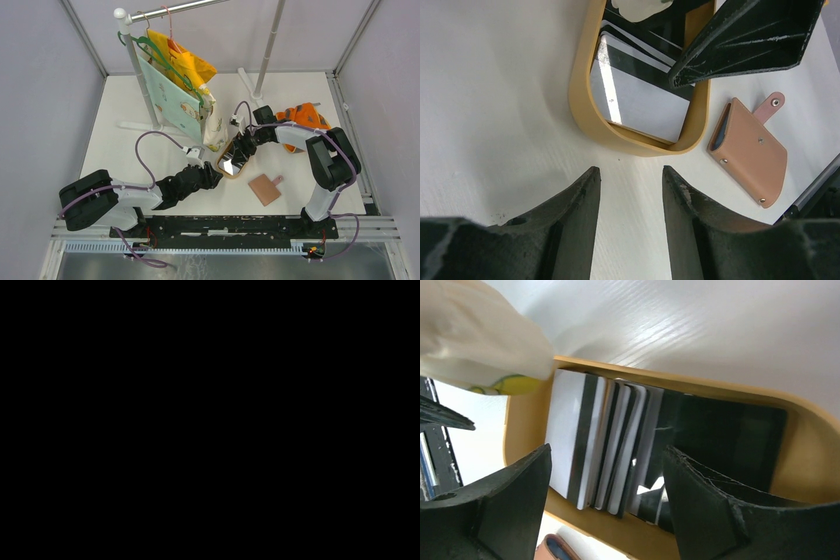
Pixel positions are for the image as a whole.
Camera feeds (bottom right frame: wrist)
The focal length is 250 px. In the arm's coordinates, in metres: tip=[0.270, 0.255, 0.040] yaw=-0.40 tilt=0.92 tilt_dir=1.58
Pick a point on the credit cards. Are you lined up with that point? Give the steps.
Credit cards: at (608, 437)
Going straight down, the gripper lands at: (613, 446)
Gap right in the picture ≈ -0.003 m
Gap up in the picture ≈ 0.005 m
Picture right, in the arm's axes = (cos(yaw), sin(yaw)) = (cos(-0.40), sin(-0.40)) = (0.921, -0.389)
Picture up, in the arm's axes = (-sin(yaw), cos(yaw)) = (0.389, 0.921)
Move = gap right × picture right + gap up × picture up = -0.003 × (0.921, -0.389) + 0.005 × (0.389, 0.921) = (-0.001, 0.006) m
New position = tip + move = (0.270, 0.255) + (-0.001, 0.006) = (0.269, 0.261) m
Distance to move = √((-0.001)² + 0.006²) = 0.006 m
Lined up (within 0.02 m)? 0.006 < 0.02, so yes
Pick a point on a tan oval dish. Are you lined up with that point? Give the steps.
Tan oval dish: at (712, 388)
Going straight down, the gripper lands at: (613, 446)
Gap right in the picture ≈ 0.058 m
Gap up in the picture ≈ 0.034 m
Picture right, in the arm's axes = (cos(yaw), sin(yaw)) = (cos(-0.40), sin(-0.40)) = (0.921, -0.389)
Picture up, in the arm's axes = (-sin(yaw), cos(yaw)) = (0.389, 0.921)
Move = gap right × picture right + gap up × picture up = 0.058 × (0.921, -0.389) + 0.034 × (0.389, 0.921) = (0.067, 0.009) m
New position = tip + move = (0.270, 0.255) + (0.067, 0.009) = (0.337, 0.264) m
Distance to move = √(0.067² + 0.009²) = 0.068 m
Lined up (within 0.02 m)? 0.068 ≥ 0.02, so no
